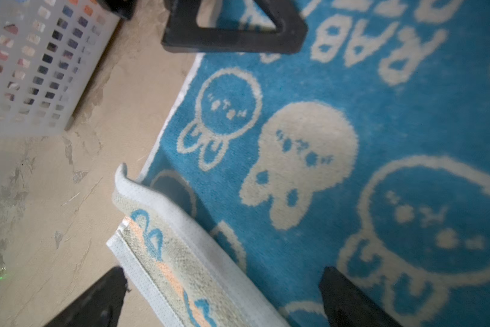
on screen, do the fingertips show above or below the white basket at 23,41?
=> Below.
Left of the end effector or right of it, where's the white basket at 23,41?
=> Left.
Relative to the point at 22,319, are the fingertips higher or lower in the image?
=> Higher.
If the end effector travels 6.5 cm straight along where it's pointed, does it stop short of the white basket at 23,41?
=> Yes.
